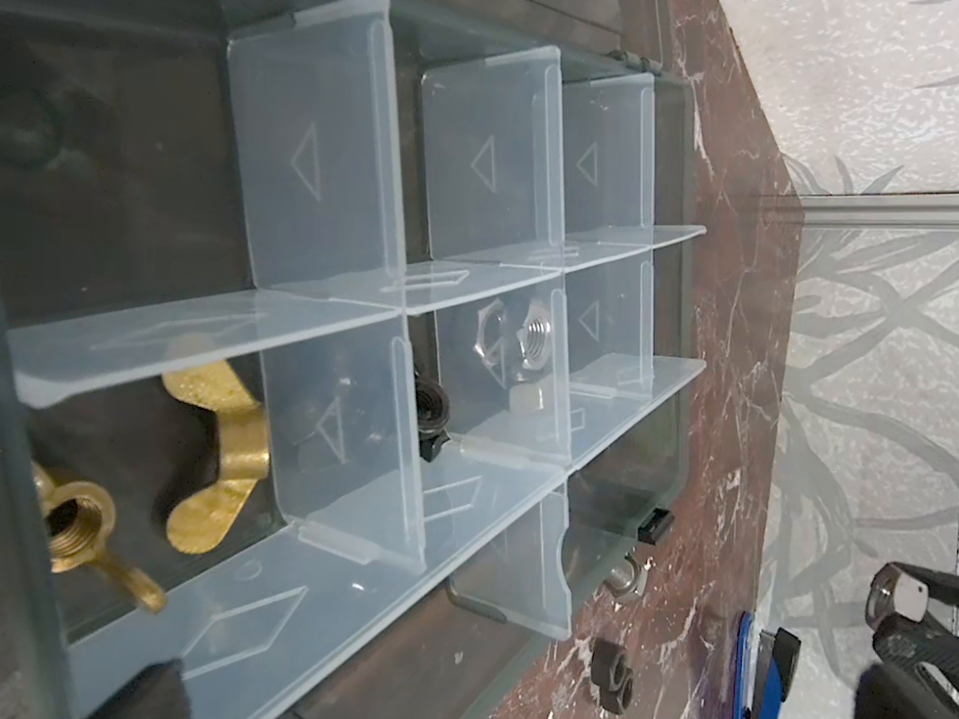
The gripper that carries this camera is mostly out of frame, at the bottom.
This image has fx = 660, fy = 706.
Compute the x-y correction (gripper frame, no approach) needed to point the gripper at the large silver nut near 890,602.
It's 14.0 cm right and 11.2 cm down in the gripper's frame.
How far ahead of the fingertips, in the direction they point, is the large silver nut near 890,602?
11.7 cm or so.
